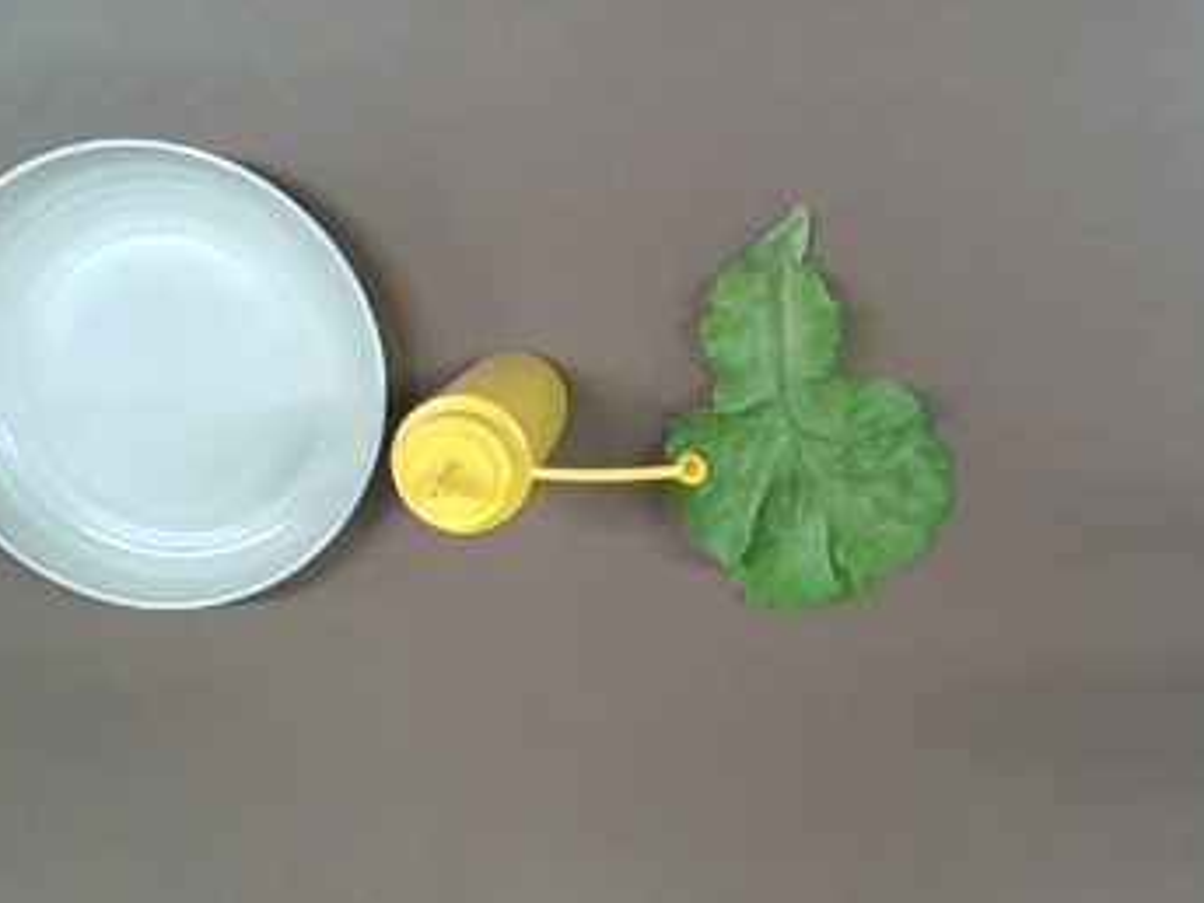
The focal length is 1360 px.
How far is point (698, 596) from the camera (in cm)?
61.2
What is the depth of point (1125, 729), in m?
0.626
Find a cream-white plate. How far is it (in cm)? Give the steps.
Location: (148, 362)
Edges: (147, 141), (147, 607)
Size in the image = 607 - 141 = 466 px
True size: about 19.7 cm
Distance from the camera = focal length * true size / size in the image = 1360 * 19.7 / 466 = 57.5 cm
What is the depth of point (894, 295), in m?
0.582
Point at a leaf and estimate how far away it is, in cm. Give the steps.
Location: (824, 488)
Edges: (710, 305), (873, 579)
Size in the image = sqrt((873 - 710)^2 + (579 - 305)^2) = 319 px
True size: about 14.1 cm
Distance from the camera = focal length * true size / size in the image = 1360 * 14.1 / 319 = 60.1 cm
